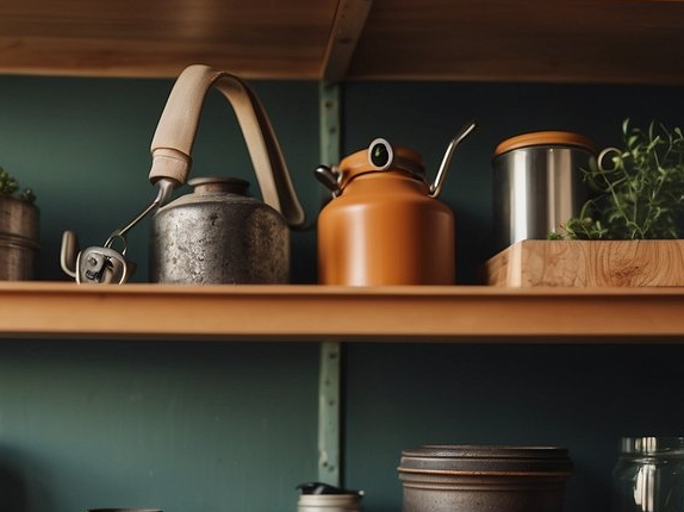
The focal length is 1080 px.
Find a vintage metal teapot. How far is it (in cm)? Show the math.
Position in the image: (210, 208)
Endpoints: (123, 281), (265, 113)
Span in pixels = √((265 - 123)² + (281 - 113)²) = 220 px
Real span ≈ 23.6 cm
Distance = focal length · real span / span in pixels = 1080 · 23.6 / 220 = 115.9 cm
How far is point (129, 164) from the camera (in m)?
1.360
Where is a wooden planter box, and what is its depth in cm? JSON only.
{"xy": [598, 262], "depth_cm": 113.7}
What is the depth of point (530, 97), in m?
1.382
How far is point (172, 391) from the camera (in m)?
1.364
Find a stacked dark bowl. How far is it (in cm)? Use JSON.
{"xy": [490, 504], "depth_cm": 117.7}
